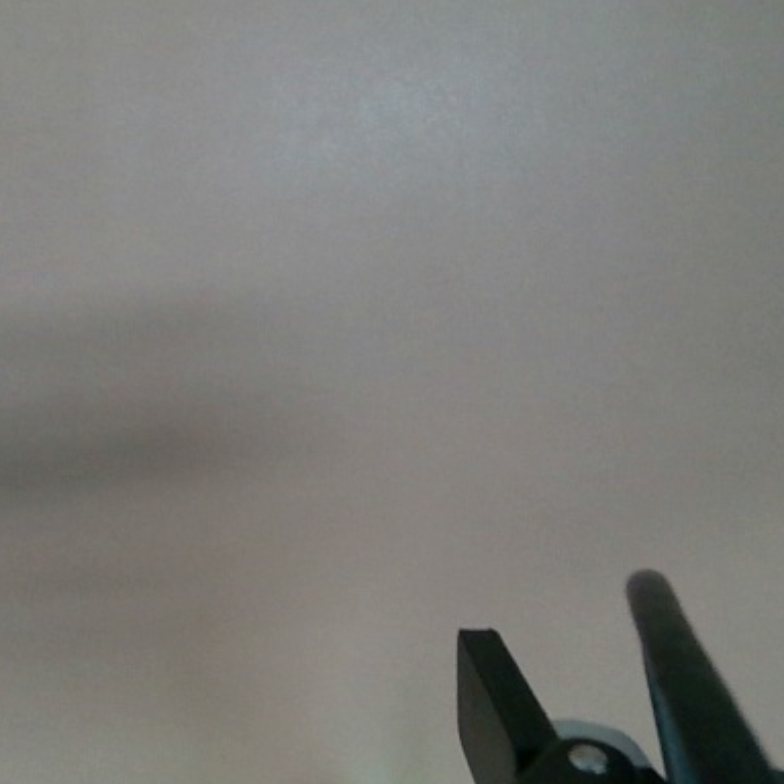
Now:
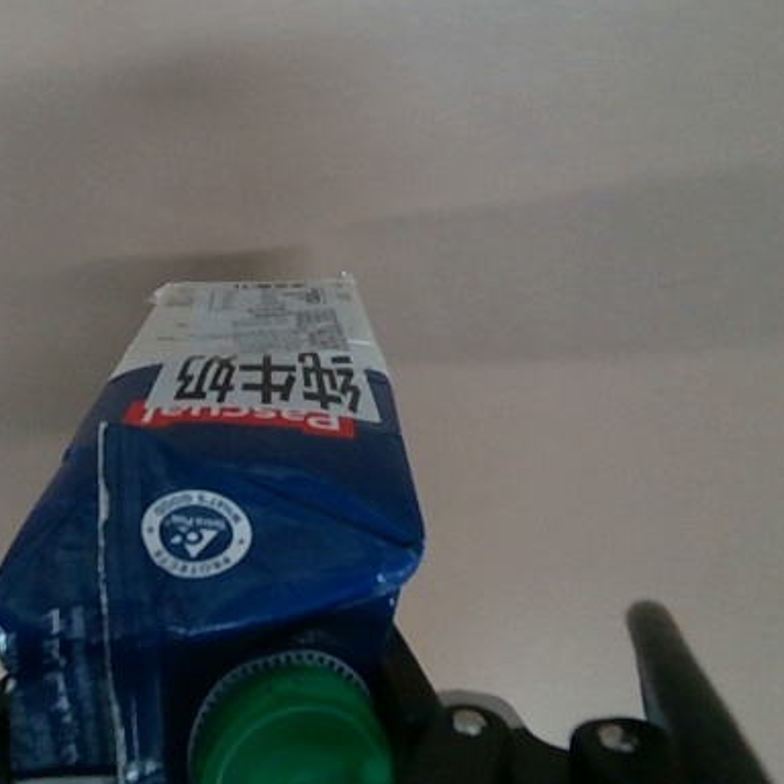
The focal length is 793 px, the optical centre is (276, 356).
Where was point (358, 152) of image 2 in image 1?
[237, 193]
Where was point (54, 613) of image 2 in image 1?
moved
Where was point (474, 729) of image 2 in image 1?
on the gripper
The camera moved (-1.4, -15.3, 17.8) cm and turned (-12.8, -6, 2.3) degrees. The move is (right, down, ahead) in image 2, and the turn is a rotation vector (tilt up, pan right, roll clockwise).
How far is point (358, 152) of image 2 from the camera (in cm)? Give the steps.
In image 1: (237, 193)
Lens distortion: small
With the camera's turn undone = (237, 193) rotated by (12.8, 6, -2.3) degrees = (310, -4)
Parallax in y = -4 - 152 = -156 px
Pixels from centre = -4 - 356 = -360 px
Depth = (focal length * move down - pixels from centre * move ahead) / parallax = (793 * (-15.3) - (-360) * 17.8) / (-156) = (-12132.9 - (-6408)) / (-156) = -5724.9 / (-156) = 36.7 cm
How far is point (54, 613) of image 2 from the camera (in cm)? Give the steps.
In image 1: it moved, so can't triangulate
Depth ≈ 10.5 cm
